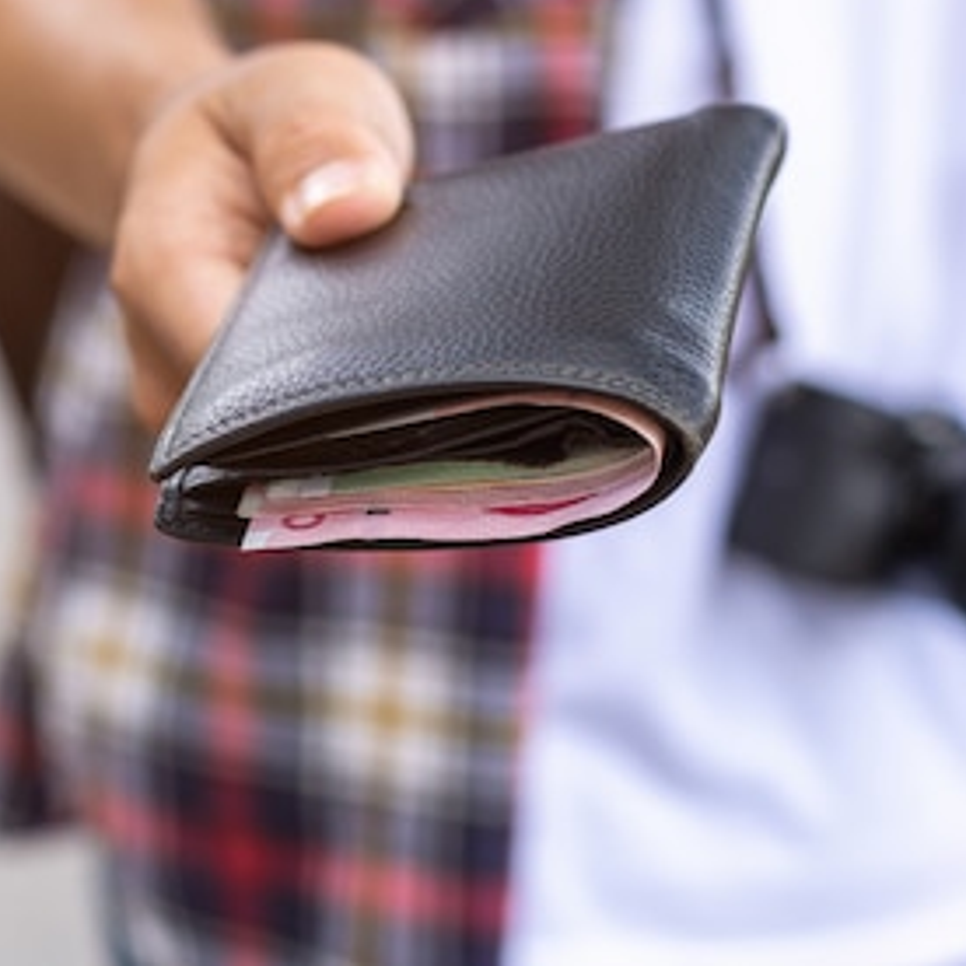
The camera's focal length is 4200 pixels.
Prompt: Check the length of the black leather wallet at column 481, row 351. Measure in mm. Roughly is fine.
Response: 115 mm

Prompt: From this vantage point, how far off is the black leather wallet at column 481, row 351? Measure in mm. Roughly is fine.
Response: 698 mm

